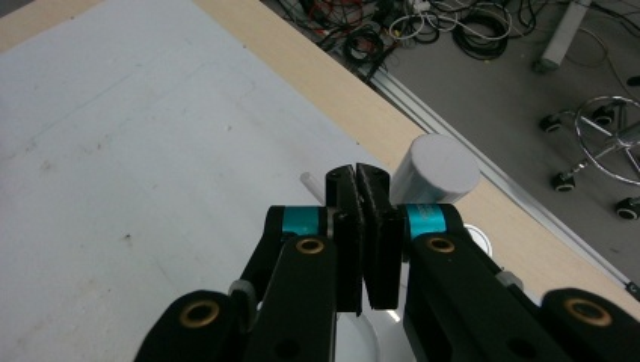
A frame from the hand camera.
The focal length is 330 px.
[request] What depth would a depth sensor at the camera report for the desk at (x=332, y=83), in cm? Answer in JSON.
[reply] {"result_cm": 40.9}
[request] Which one is farther, camera-wise: point (x=32, y=282) or the white mat at (x=129, y=142)? Answer in JSON.
[reply] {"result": "white mat at (x=129, y=142)"}
[request] Now find how far the white mat at (x=129, y=142) is from the desk at (x=332, y=83). Measure in cm. Answer in JSON.
[reply] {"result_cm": 24.7}
[request] Which would the camera see as farther away: point (x=213, y=55) or point (x=616, y=246)? Answer in JSON.
[reply] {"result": "point (x=616, y=246)"}
